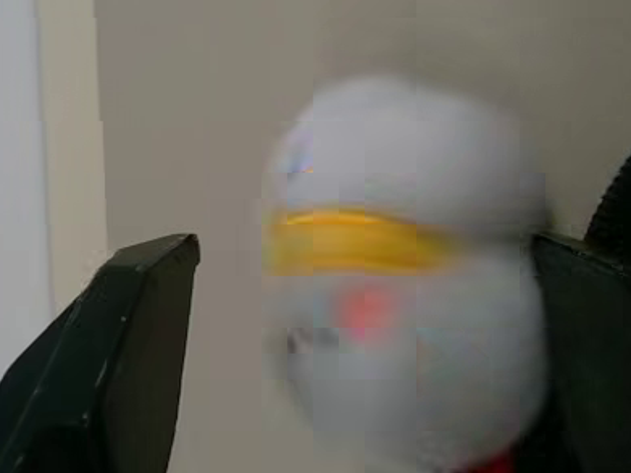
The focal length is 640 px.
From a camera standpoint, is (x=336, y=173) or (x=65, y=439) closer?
(x=65, y=439)

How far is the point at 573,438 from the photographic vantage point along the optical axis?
86 millimetres

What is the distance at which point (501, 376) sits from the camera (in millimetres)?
96

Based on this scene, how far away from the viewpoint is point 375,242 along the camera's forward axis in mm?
98

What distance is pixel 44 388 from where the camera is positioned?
6.4 centimetres

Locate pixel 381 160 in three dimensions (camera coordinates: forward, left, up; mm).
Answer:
(105, -11, 13)

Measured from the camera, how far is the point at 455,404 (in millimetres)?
98

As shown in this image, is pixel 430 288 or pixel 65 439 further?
pixel 430 288

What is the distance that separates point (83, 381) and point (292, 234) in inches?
1.94

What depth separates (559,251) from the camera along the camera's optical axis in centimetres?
9.1

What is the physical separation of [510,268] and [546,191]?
0.054 feet

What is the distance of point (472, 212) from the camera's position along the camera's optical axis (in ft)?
0.33

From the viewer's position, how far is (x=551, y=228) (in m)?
0.10

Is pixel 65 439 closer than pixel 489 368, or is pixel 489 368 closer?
pixel 65 439

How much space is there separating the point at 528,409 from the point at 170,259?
0.06 metres

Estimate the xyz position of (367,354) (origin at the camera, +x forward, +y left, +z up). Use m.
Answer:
(0.099, -0.008, -0.018)

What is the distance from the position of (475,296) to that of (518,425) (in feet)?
0.07

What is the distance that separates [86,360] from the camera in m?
0.07

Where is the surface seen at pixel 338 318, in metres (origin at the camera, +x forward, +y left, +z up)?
(0.101, -0.004, -0.013)
